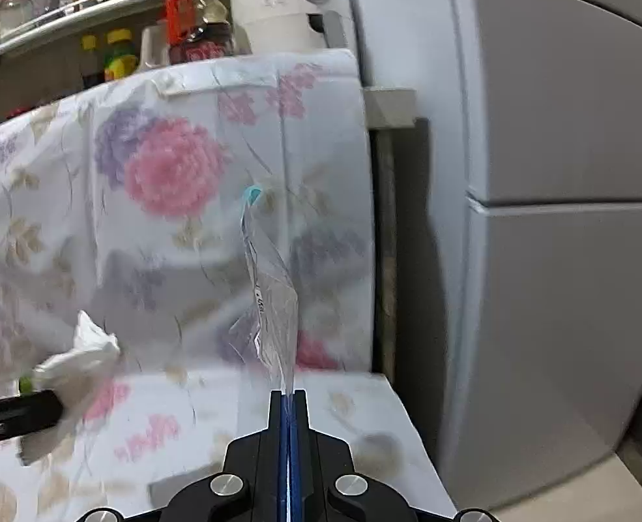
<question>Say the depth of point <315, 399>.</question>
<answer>Maybe 37.1 centimeters.</answer>
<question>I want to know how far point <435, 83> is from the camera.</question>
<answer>46.8 centimeters, roughly.</answer>
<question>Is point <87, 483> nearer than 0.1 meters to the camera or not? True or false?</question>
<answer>False</answer>
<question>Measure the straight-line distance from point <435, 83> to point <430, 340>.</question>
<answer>About 37.2 centimeters apart.</answer>
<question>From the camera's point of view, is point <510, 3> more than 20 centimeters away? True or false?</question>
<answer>True</answer>
